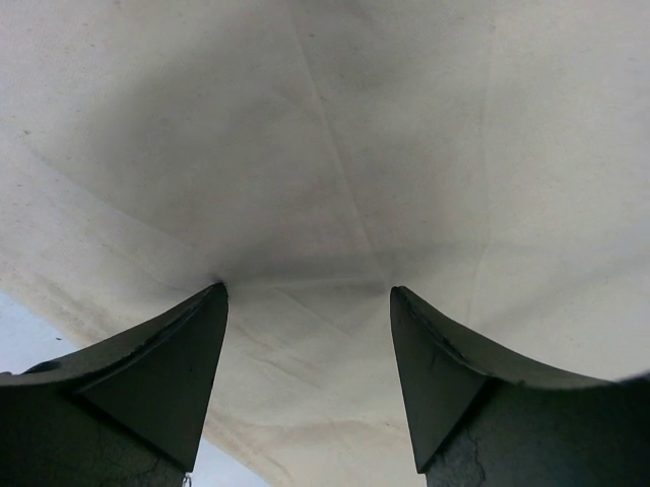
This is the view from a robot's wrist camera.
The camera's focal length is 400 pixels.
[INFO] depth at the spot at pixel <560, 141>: 12.8 cm
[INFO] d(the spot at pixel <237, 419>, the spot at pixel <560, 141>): 18.4 cm
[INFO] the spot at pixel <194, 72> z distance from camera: 10.8 cm
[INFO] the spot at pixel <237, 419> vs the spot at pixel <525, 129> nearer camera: the spot at pixel <525, 129>
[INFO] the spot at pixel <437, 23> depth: 10.7 cm
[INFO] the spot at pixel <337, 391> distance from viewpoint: 19.2 cm
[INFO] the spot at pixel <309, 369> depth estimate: 18.2 cm
